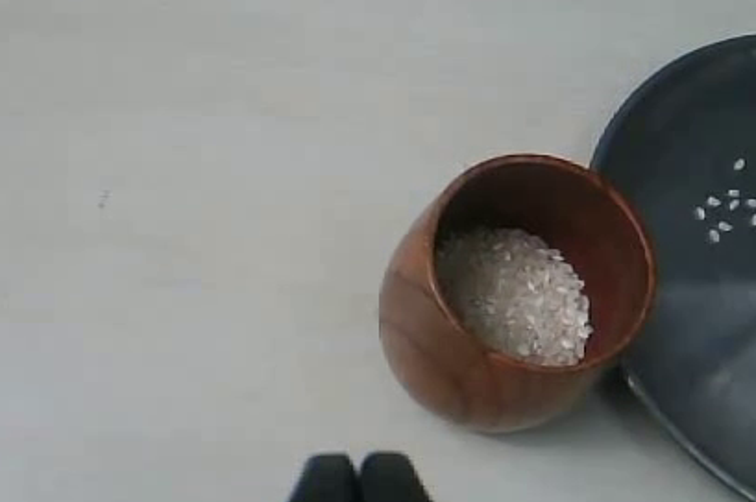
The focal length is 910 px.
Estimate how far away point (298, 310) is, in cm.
31.9
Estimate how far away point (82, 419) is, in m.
0.29
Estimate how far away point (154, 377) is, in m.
0.30
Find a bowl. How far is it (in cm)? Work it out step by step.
Pixel: (474, 386)
Endpoints: (413, 398), (613, 188)
Size in the image = sqrt((613 - 413)^2 + (398 - 188)^2) = 290 px
Physical size ≈ 8.8 cm
Distance = focal length * physical size / size in the image = 910 * 8.8 / 290 = 27.6 cm
